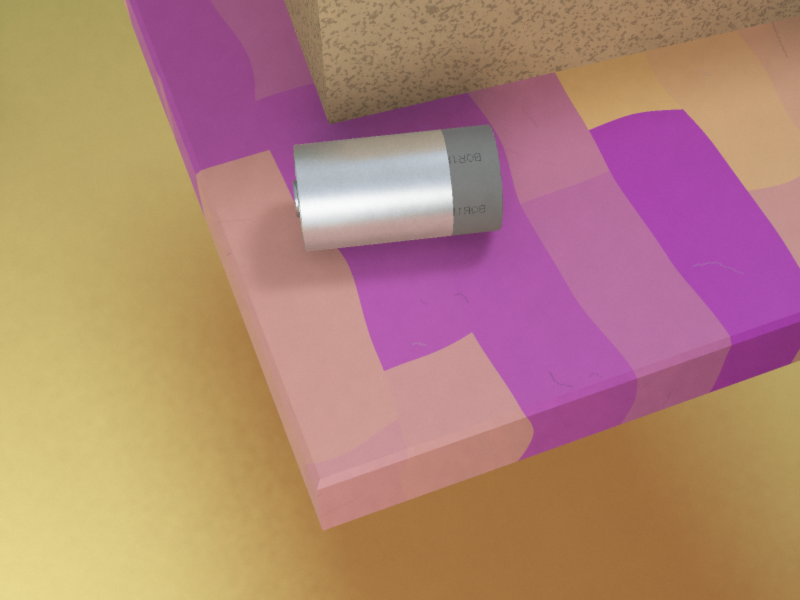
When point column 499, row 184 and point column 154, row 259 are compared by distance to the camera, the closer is point column 499, row 184.
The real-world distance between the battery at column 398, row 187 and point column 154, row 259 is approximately 3.4 feet.
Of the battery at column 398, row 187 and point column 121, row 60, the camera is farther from point column 121, row 60.
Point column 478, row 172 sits 1.2 feet from the camera.
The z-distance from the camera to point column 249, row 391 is 4.1 feet.
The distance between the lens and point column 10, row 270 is 4.5 feet.
